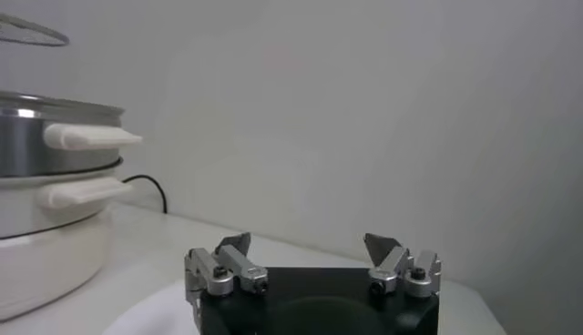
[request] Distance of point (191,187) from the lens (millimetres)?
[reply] Point (191,187) sits about 642 mm away.
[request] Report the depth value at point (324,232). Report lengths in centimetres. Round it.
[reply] I'd estimate 57 cm.
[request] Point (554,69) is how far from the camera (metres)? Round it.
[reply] 0.44 m from the camera.
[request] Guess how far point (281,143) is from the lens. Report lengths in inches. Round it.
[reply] It's roughly 23 in from the lens.
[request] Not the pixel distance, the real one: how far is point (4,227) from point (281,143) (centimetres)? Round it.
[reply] It's about 40 cm.
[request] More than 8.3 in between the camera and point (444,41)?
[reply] yes
